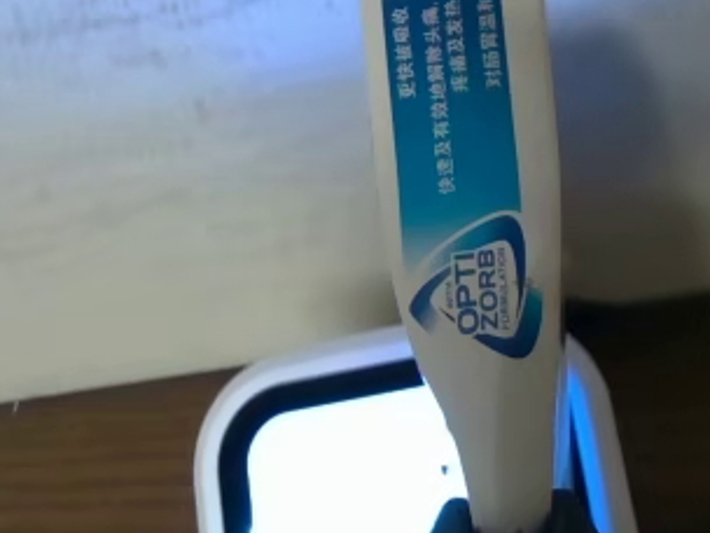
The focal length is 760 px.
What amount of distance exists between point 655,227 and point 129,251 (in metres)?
0.147

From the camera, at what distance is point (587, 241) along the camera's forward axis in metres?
0.212

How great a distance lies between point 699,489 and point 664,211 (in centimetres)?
8.1

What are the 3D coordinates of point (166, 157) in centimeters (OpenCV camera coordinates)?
(-4.3, -2.6, 19.3)

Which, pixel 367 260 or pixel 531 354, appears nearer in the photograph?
pixel 531 354

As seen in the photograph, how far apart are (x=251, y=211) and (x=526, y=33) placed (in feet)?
0.445

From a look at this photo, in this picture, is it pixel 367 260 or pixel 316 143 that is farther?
pixel 367 260

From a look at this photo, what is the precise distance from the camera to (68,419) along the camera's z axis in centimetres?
29.9

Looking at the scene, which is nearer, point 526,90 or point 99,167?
point 526,90

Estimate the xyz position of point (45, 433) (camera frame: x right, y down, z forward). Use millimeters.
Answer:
(-110, 61, 300)

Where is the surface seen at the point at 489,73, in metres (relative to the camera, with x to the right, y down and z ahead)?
(0.014, -0.020, 0.079)

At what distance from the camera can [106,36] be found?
0.165m

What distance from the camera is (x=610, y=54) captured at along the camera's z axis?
0.155m

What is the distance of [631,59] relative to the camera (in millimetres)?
156

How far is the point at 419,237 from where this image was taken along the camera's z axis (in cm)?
8.1

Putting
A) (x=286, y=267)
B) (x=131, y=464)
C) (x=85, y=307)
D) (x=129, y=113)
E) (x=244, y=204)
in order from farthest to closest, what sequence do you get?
1. (x=131, y=464)
2. (x=85, y=307)
3. (x=286, y=267)
4. (x=244, y=204)
5. (x=129, y=113)

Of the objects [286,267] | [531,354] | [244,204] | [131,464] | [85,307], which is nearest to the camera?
[531,354]

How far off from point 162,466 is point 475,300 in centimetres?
21.9

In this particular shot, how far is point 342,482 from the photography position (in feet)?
0.507

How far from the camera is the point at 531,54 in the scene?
0.078 meters

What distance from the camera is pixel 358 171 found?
0.191 meters

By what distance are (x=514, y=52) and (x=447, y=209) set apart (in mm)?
18

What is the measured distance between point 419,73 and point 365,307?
0.544 feet
